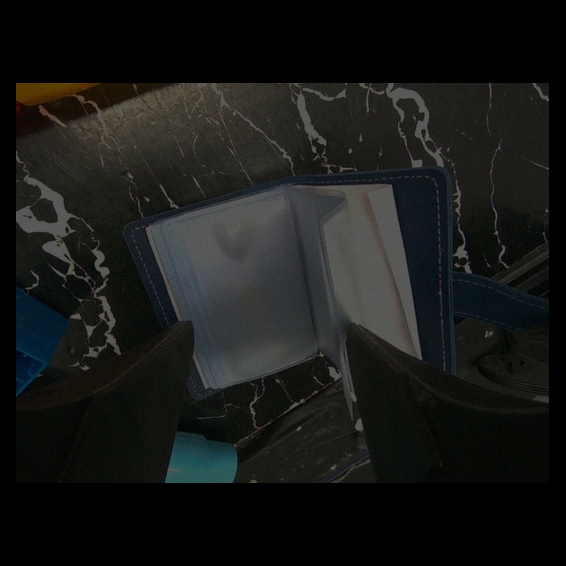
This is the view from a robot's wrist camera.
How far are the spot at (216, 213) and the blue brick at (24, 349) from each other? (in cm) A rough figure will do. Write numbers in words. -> Nine centimetres
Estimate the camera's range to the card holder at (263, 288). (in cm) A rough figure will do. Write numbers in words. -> Eighteen centimetres
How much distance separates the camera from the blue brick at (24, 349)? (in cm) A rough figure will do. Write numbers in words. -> Twelve centimetres
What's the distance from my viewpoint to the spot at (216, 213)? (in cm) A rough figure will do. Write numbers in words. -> Sixteen centimetres
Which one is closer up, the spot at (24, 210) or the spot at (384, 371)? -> The spot at (384, 371)
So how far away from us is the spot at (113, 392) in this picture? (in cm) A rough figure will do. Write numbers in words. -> Seven centimetres
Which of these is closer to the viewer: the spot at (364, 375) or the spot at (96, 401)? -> The spot at (96, 401)
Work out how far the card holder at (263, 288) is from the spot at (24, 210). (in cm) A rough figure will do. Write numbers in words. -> Eleven centimetres
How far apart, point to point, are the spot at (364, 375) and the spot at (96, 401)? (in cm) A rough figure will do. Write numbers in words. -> Eight centimetres
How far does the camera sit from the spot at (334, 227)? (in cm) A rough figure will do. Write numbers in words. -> Thirteen centimetres
